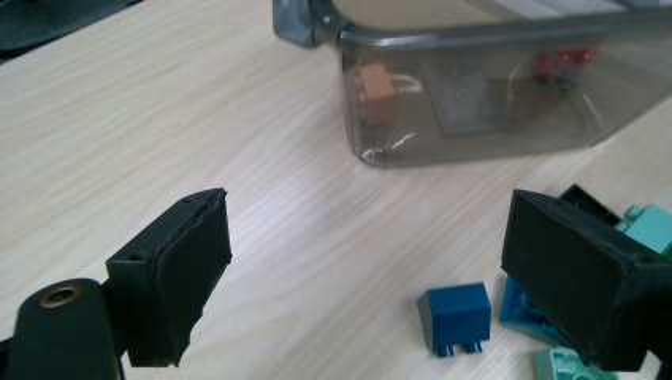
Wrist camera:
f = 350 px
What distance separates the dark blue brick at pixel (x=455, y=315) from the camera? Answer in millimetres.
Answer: Around 179 millimetres
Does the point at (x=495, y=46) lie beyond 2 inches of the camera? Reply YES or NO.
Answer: YES
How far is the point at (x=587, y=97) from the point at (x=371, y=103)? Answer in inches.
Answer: Around 4.8 inches
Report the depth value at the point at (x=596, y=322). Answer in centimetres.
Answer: Around 6.8 centimetres
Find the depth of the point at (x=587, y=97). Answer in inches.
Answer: Around 7.5 inches
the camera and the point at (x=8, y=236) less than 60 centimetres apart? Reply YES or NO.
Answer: YES
